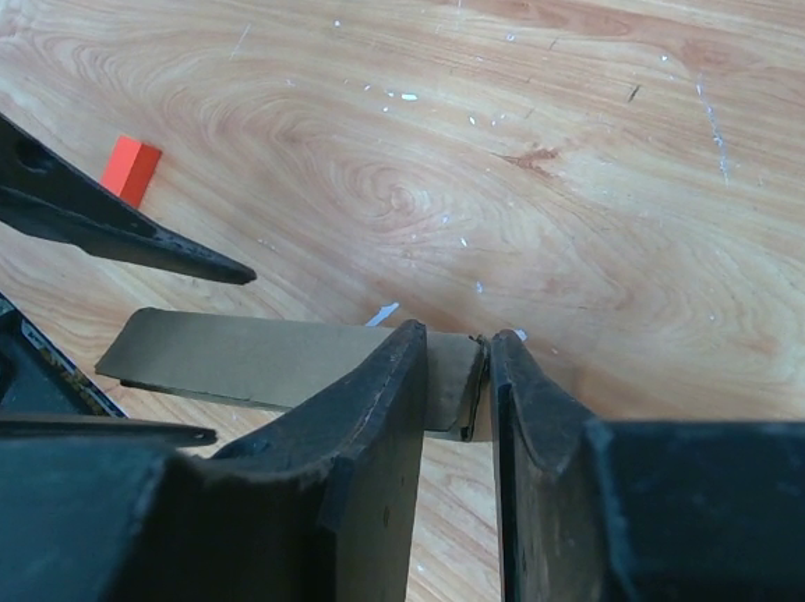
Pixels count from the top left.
right shift needed to reach the small orange-red block near (x=129, y=170)?
Answer: No
In this picture, how far from the camera is the small orange-red block near (x=129, y=170)?
Answer: 34.2 centimeters
